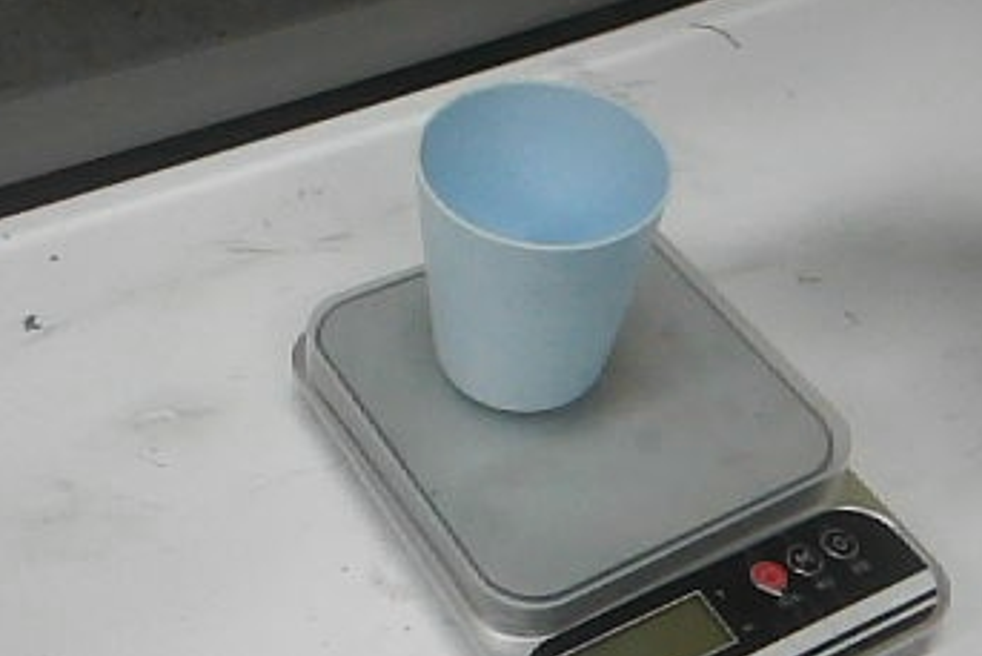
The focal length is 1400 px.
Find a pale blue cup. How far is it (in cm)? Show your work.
Pixel: (545, 179)
Opposite edges: (543, 84), (543, 408)
Apparent size = 408 - 84 = 324 px
Physical size ≈ 9.9 cm
Depth = focal length * physical size / apparent size = 1400 * 9.9 / 324 = 42.8 cm
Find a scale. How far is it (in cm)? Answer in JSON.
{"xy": [654, 545], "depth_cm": 42.8}
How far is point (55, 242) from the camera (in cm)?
54.8
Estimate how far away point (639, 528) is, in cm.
43.0
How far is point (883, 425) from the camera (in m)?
0.514
